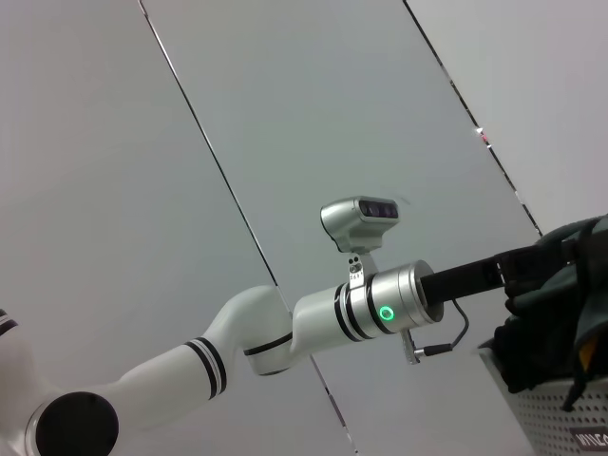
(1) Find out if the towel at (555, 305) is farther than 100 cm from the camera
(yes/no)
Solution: no
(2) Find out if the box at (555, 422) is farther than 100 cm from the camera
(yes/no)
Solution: no
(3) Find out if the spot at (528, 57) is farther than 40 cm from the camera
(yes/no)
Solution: yes
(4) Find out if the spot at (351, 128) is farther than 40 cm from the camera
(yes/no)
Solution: yes
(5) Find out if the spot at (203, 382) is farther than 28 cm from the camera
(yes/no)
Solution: yes
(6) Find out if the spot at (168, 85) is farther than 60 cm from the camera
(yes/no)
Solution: yes
